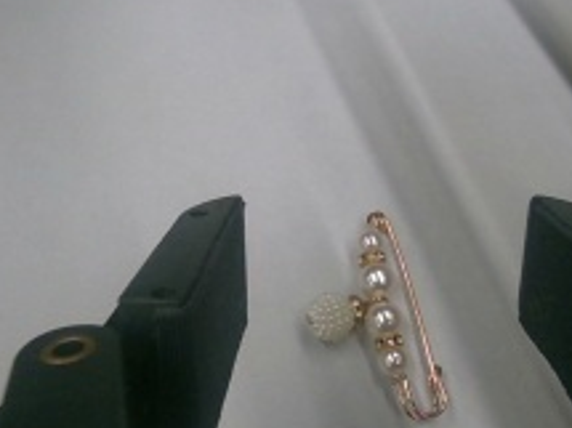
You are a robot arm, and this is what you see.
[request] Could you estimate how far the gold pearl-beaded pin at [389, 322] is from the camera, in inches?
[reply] 5.9 in.
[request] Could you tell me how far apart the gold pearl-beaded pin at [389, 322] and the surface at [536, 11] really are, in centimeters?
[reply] They're about 12.9 cm apart.
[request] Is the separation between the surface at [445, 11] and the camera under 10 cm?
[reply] No
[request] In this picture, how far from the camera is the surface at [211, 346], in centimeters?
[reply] The depth is 7.9 cm.
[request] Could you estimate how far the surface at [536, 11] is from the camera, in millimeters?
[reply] I'd estimate 199 mm.
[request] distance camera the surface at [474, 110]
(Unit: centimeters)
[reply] Around 18.2 cm.
